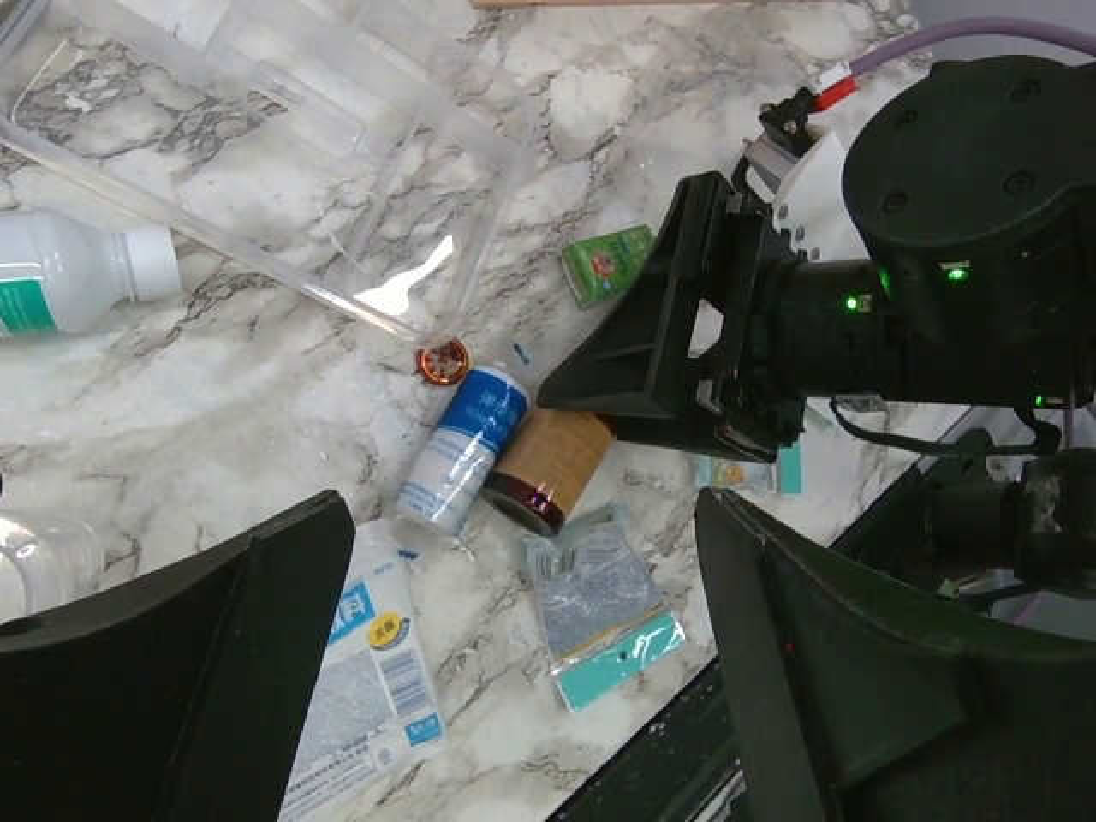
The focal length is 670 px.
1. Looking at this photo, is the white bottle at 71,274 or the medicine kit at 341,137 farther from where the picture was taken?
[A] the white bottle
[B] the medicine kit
B
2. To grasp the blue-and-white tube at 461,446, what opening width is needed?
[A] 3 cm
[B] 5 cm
A
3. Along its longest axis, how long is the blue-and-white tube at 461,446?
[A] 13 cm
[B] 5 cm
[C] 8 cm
C
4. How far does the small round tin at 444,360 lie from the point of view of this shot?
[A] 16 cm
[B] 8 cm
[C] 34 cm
C
